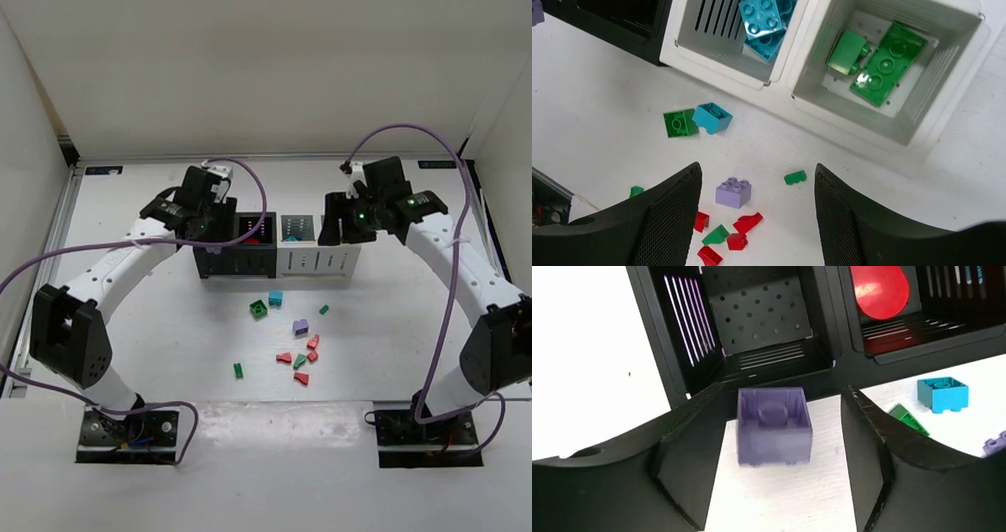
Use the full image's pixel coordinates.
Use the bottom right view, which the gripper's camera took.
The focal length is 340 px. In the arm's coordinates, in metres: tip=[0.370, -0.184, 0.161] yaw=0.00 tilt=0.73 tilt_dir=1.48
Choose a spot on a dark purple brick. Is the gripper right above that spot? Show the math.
Dark purple brick: at (773, 425)
Where the gripper would land: (781, 388)
Offset right in the image ≈ -0.004 m
Offset up in the image ≈ -0.012 m
Image right, in the arm's axes = (cos(yaw), sin(yaw)) = (cos(0.00), sin(0.00)) = (1.000, 0.000)
Image up, in the arm's axes = (-sin(yaw), cos(yaw)) = (0.000, 1.000)
Move = offset right · image right + offset up · image up = -0.004 · (1.000, 0.000) + (-0.012) · (0.000, 1.000) = (-0.004, -0.012) m
New position = tip + move = (0.370, -0.184) + (-0.004, -0.012) = (0.366, -0.196) m
Length of the move = √((-0.004)² + (-0.012)²) = 0.013 m
Lined up (within 0.02 m)? 0.013 < 0.02, so yes
